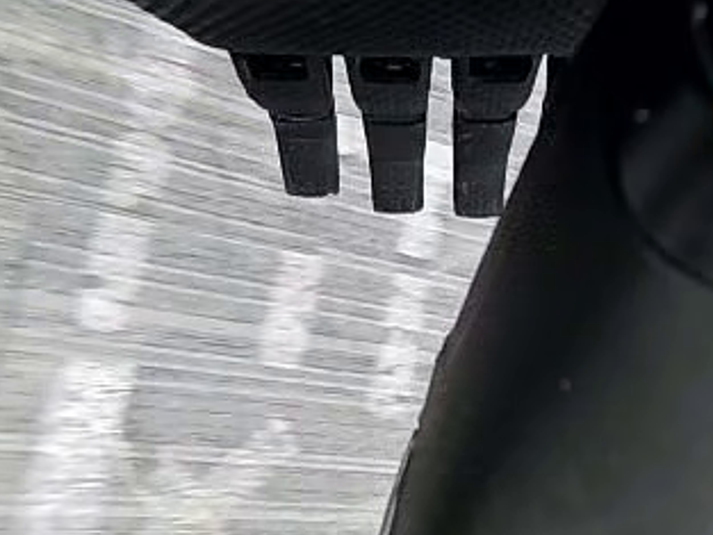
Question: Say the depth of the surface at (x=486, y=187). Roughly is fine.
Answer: 7 inches.

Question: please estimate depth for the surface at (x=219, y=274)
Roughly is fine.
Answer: 25 inches.

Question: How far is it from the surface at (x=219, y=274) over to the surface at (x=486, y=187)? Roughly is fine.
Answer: 19 inches.

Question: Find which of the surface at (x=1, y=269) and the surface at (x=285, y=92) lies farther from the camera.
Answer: The surface at (x=1, y=269).

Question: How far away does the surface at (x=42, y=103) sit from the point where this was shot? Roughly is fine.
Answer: 23 inches.

